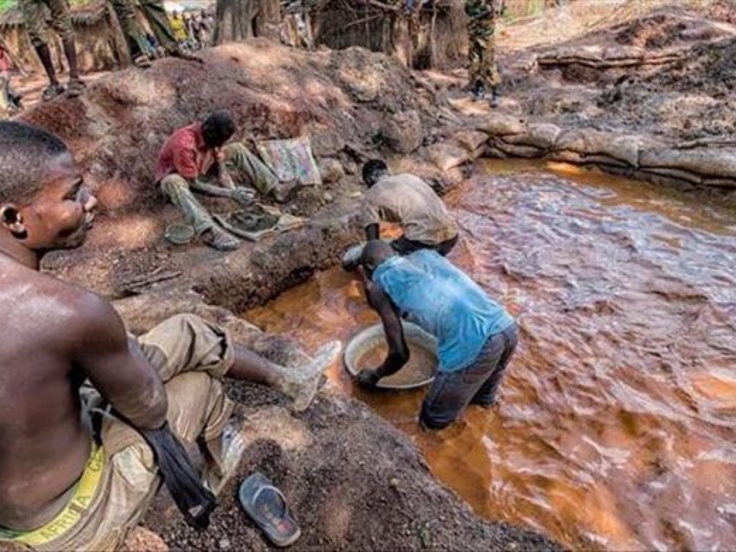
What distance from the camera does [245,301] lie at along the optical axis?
4.22 metres

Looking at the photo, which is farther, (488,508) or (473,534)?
(488,508)

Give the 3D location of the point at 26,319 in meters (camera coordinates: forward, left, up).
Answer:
(1.07, 0.70, -0.09)

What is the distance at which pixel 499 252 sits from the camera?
493 centimetres

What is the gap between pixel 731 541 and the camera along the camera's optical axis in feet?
7.86

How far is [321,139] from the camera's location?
5.88 meters

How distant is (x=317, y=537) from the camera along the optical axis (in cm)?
203

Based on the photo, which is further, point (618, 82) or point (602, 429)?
point (618, 82)

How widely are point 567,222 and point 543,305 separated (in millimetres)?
1585

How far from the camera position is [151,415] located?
1388mm

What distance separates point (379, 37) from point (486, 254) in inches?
265

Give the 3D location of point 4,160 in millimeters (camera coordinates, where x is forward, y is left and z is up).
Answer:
(1100, 765, 244)

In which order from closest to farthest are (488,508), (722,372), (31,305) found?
(31,305) < (488,508) < (722,372)

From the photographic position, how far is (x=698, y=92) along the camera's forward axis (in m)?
7.31

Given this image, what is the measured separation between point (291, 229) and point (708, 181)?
428 centimetres

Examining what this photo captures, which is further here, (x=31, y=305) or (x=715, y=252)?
(x=715, y=252)

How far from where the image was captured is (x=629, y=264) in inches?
181

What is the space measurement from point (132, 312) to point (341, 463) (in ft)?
5.89

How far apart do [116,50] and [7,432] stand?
12091mm

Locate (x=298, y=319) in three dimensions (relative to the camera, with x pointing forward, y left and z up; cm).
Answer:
(417, 55, -34)

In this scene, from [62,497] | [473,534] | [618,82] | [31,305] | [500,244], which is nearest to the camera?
[31,305]

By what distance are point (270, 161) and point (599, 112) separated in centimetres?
500

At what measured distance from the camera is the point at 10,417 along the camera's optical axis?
110 centimetres
